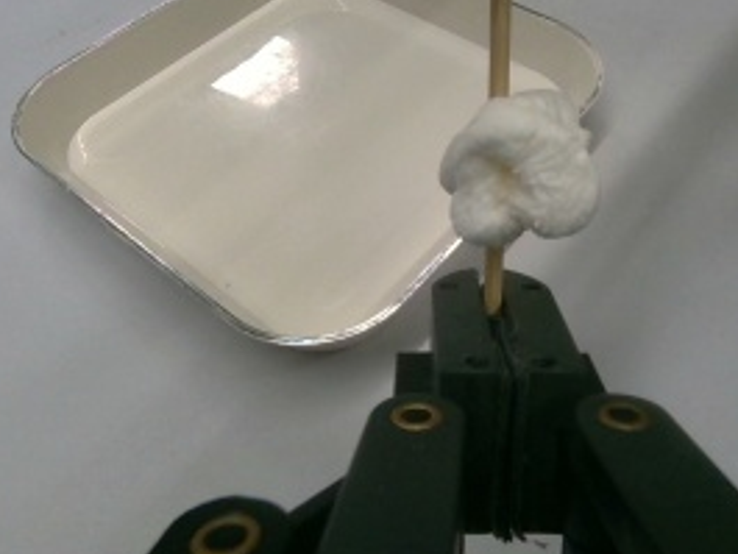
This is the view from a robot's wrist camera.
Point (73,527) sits 14.5 cm from the camera.
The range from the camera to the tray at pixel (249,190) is 19.6 cm.
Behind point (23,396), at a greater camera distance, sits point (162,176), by 3.8 cm.
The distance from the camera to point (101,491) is 14.9 cm.
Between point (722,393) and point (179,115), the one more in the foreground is point (722,393).
